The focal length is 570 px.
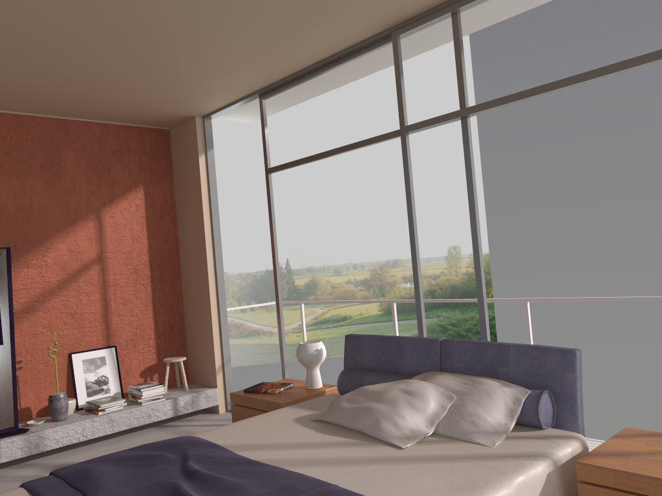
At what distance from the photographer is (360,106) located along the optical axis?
2333 centimetres

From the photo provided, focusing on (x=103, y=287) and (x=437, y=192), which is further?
(x=437, y=192)

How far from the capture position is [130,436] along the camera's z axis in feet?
17.9

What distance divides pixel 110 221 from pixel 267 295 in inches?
672

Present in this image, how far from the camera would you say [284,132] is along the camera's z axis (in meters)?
23.1

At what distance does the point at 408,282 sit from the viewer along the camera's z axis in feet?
76.3

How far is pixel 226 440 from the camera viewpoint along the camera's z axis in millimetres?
3120

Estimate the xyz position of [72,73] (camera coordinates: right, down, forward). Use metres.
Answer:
(-2.06, -1.39, 4.57)

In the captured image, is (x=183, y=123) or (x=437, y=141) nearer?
(x=183, y=123)

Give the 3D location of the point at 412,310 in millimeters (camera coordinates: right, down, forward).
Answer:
(3313, 2527, 23223)

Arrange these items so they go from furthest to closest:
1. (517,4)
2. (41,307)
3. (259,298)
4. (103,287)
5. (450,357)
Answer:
(259,298)
(103,287)
(41,307)
(517,4)
(450,357)

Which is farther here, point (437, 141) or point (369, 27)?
point (437, 141)

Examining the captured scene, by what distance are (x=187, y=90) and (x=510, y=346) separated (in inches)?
145

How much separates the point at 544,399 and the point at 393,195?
20716mm

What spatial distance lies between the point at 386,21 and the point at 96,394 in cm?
438

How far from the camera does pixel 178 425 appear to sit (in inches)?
224

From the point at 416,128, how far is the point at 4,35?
2.83m

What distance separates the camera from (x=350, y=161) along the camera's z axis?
2326cm

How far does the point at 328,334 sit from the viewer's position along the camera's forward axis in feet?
75.4

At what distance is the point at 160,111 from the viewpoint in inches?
229

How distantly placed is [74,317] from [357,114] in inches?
750

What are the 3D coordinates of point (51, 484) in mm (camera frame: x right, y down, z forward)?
(-1283, 1084, 2630)

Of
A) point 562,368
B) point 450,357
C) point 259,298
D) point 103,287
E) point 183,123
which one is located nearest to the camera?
point 562,368
